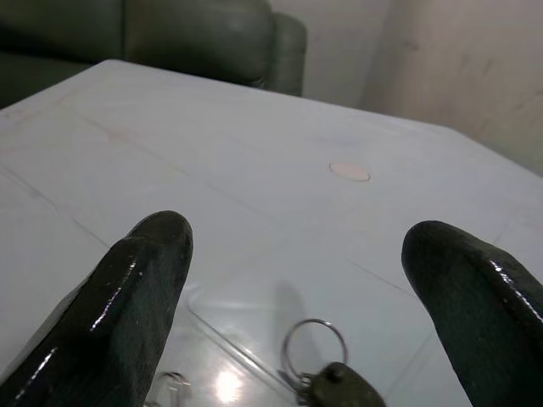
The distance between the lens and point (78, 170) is 26.1 cm.
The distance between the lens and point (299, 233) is 25.0 cm.
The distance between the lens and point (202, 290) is 18.1 cm.
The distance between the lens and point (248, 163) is 34.5 cm.
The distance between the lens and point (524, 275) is 6.7 cm.
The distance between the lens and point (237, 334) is 16.1 cm.
